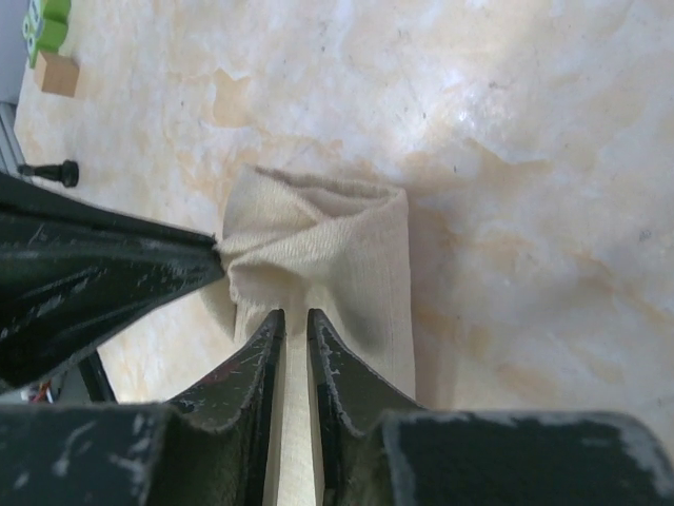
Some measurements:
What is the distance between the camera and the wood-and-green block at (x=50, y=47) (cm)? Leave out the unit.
38.0
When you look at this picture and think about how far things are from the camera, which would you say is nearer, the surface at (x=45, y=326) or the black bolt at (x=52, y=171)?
surface at (x=45, y=326)
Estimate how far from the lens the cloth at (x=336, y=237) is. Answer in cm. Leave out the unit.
13.3
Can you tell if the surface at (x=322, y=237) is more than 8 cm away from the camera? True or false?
True.
